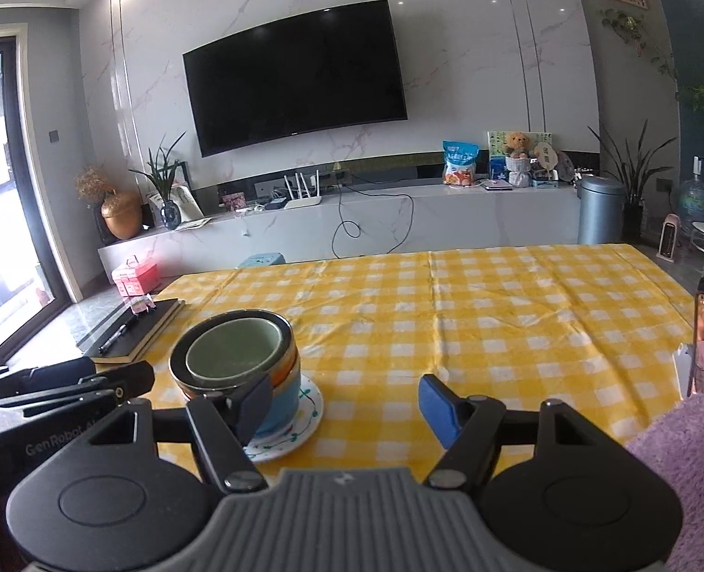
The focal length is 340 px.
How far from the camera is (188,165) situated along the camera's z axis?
6.336 feet

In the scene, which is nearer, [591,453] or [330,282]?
[591,453]

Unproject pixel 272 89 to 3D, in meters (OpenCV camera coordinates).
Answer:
(-0.415, -1.041, 1.587)

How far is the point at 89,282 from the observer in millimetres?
2075

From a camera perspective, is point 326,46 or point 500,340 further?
point 326,46

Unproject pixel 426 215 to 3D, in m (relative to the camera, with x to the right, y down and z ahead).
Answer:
(0.361, -0.345, 1.643)

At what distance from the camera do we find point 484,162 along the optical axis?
5.644 feet

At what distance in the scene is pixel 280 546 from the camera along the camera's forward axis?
0.038 metres

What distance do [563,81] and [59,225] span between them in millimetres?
3328

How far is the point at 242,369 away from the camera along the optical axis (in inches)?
12.90

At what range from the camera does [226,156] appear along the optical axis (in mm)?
1884

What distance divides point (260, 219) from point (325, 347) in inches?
56.65

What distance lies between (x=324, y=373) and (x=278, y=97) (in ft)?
5.436

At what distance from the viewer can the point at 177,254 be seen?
6.333 ft

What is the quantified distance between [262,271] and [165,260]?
5.046 ft

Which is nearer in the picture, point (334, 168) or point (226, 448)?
point (226, 448)

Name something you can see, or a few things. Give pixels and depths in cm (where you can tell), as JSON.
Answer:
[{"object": "purple rug", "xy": [686, 453]}, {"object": "plate", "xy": [306, 418], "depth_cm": 33.7}]

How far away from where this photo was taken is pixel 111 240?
2.027 metres
